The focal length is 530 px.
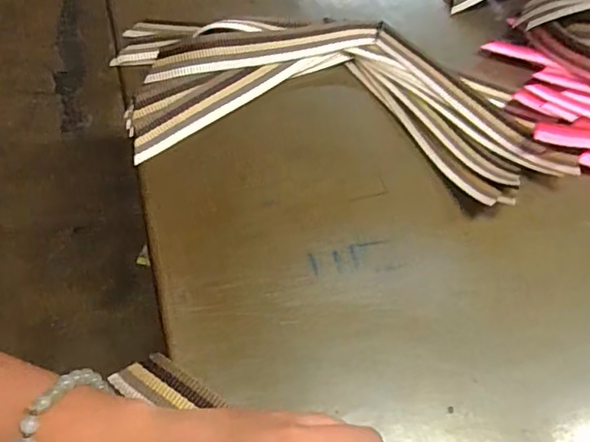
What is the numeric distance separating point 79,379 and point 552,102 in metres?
0.413

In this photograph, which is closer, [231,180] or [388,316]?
[388,316]

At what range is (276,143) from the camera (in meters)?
0.407

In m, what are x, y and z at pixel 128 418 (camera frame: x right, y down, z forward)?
(-0.078, 0.093, 0.245)

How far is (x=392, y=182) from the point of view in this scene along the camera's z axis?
401 millimetres

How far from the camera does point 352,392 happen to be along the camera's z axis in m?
0.318

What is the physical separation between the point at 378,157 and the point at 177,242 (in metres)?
0.166

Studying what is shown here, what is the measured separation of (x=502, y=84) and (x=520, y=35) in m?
0.052

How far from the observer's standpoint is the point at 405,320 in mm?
344

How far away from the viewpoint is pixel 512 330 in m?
0.348

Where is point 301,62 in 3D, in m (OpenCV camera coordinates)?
(0.006, -0.135, 0.452)

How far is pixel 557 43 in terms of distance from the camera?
1.524 feet

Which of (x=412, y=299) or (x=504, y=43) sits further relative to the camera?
(x=504, y=43)

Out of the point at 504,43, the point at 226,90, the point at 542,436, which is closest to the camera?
the point at 542,436

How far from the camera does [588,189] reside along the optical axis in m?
0.405

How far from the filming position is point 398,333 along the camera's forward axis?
0.339 m

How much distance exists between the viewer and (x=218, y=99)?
0.424m

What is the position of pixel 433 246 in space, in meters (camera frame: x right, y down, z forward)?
(0.099, 0.018, 0.377)

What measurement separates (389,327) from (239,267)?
0.350 ft

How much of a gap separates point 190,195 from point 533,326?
25.2 centimetres

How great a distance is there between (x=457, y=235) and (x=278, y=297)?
0.140 meters

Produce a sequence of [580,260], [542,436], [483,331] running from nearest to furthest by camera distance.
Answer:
[542,436] → [483,331] → [580,260]

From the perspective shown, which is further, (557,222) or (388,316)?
(557,222)
